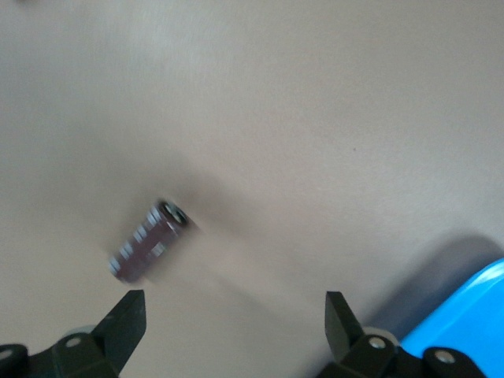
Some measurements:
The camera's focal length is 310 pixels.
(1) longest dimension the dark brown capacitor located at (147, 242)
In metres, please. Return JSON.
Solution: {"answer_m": 0.067}
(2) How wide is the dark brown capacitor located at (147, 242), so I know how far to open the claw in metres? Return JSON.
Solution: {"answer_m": 0.026}
